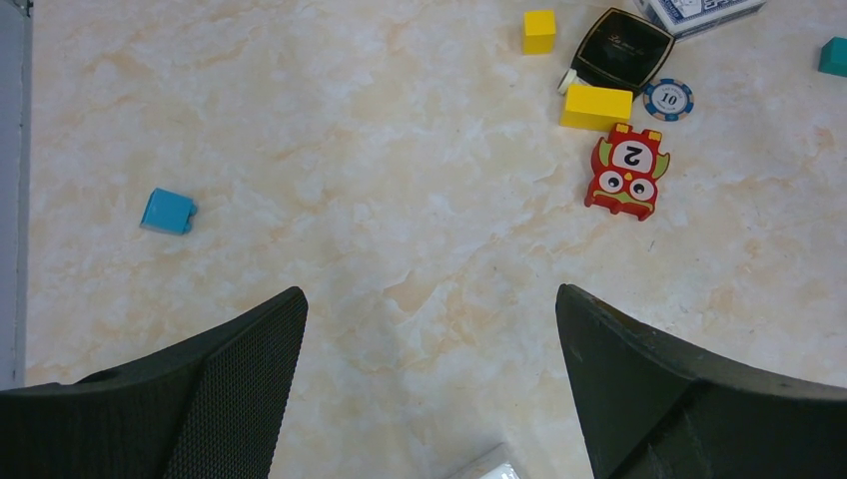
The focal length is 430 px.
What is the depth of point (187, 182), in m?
0.385
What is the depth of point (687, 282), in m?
0.320
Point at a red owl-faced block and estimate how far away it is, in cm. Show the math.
Position in the image: (627, 160)
Edges: (617, 213), (637, 132)
Size in pixels = sqrt((637 - 617)**2 + (213 - 132)**2) = 83 px
Real size ~ 6.6 cm
Distance from the camera = focal length * real size / size in pixels = 430 * 6.6 / 83 = 34.2 cm
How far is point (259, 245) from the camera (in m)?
0.361
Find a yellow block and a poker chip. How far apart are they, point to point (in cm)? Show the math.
Yellow block: pixel (598, 107), depth ~ 33.9 cm
Poker chip: pixel (668, 95), depth ~ 36.0 cm
Gap across the image ~ 7.0 cm
Depth gap = 36.0 - 33.9 = 2.1 cm
Straight-line distance = sqrt(gap across the image**2 + depth gap**2) = sqrt(7.0**2 + 2.1**2) = 7.3 cm
